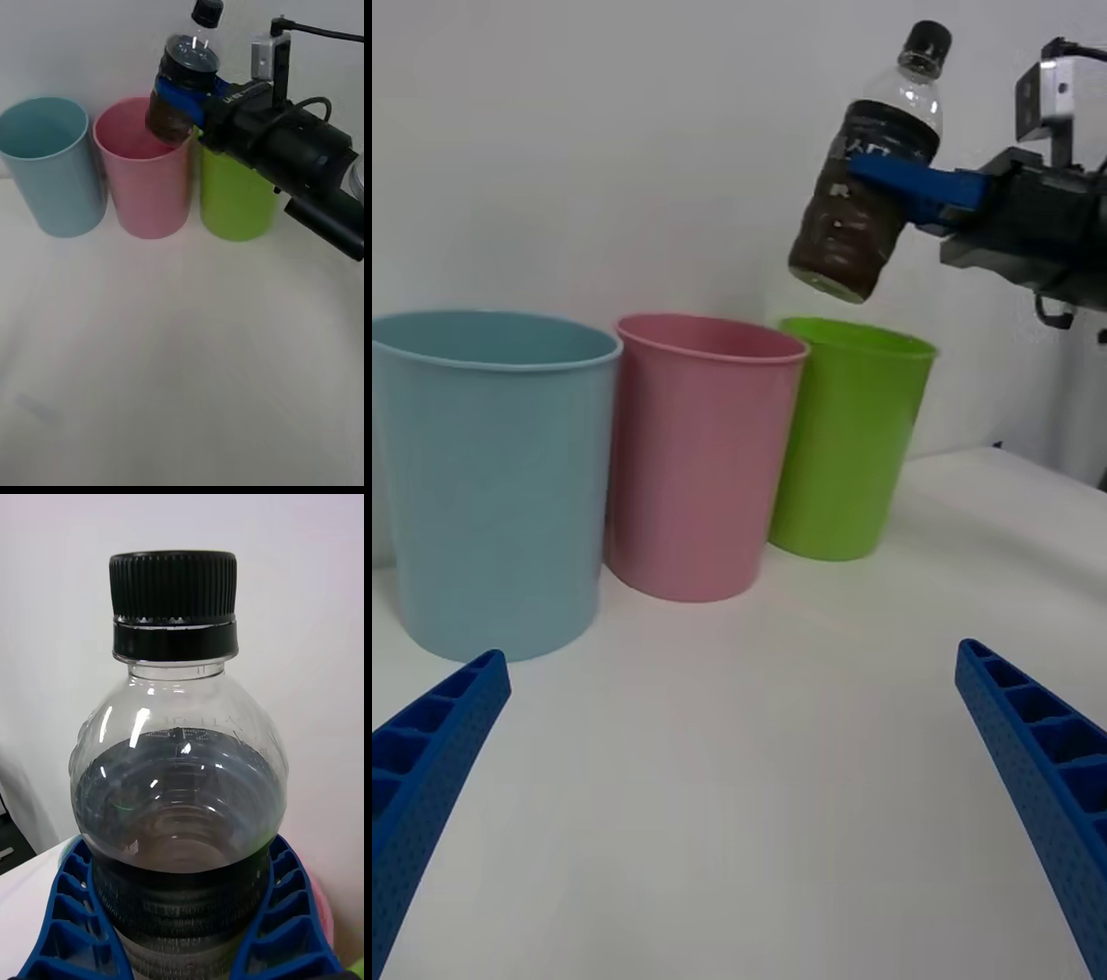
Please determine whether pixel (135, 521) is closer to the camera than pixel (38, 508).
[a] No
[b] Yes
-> b
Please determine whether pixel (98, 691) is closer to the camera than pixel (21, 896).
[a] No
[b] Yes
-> b
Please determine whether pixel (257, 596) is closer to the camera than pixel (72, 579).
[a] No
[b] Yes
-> b
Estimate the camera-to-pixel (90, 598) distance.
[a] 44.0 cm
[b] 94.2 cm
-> a
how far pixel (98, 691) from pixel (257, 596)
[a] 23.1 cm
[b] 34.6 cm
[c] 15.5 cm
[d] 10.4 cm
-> b
